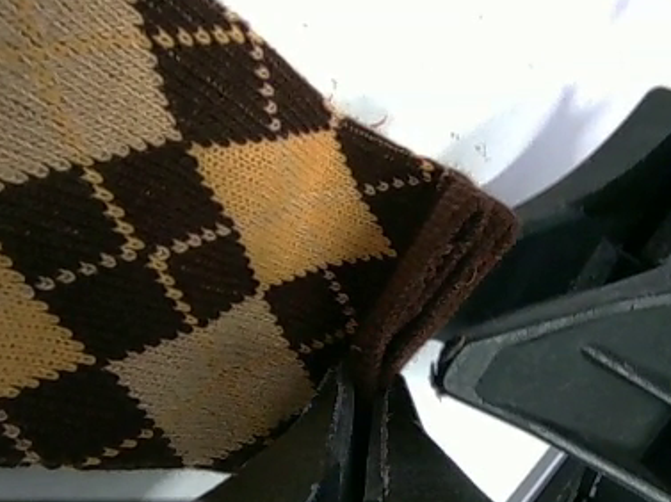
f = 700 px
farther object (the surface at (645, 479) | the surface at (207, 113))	surface at (645, 479)
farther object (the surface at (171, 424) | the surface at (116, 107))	surface at (171, 424)
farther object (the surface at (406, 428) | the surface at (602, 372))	surface at (602, 372)
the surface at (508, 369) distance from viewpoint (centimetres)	15
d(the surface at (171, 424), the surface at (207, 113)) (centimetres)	5
